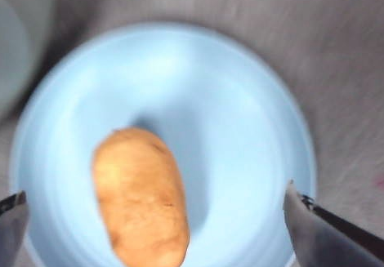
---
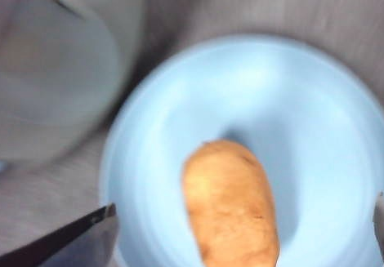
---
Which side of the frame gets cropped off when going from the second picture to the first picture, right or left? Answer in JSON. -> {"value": "left"}
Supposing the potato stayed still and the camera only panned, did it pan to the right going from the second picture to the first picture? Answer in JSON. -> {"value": "yes"}
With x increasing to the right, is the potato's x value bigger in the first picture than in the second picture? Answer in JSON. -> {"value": "no"}
